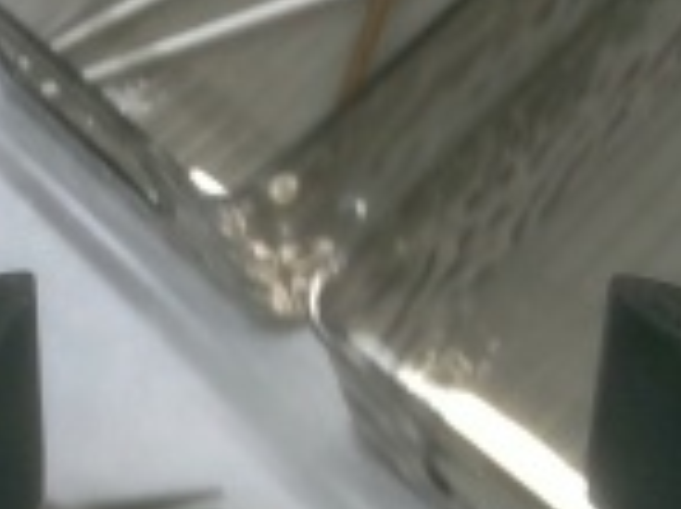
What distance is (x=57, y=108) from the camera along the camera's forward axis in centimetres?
29.9

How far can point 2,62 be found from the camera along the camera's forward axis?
12.06 inches

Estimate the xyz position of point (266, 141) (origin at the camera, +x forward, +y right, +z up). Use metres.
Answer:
(0.322, -0.025, 0.036)

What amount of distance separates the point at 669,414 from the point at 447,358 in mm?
191

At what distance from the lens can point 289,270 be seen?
0.261 metres

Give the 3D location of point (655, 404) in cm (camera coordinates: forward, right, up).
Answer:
(9.1, 2.7, -1.3)

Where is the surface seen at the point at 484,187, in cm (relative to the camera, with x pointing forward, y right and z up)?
(25.2, 3.4, 1.6)

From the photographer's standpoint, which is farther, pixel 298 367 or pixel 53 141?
pixel 53 141

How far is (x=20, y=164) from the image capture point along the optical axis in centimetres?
33.0

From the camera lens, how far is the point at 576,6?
10.91 inches

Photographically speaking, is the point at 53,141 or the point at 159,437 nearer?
the point at 159,437

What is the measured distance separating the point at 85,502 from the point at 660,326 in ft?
0.706

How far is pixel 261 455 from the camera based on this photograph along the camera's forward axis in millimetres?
274

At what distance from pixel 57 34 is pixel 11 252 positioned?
0.086 metres

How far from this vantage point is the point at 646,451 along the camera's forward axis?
0.093 meters

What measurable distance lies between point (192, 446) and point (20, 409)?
7.64 inches

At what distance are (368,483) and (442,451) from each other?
69 mm

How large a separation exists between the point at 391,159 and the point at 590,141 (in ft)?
0.230

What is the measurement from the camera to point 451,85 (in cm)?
25.3

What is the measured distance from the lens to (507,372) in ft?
0.908
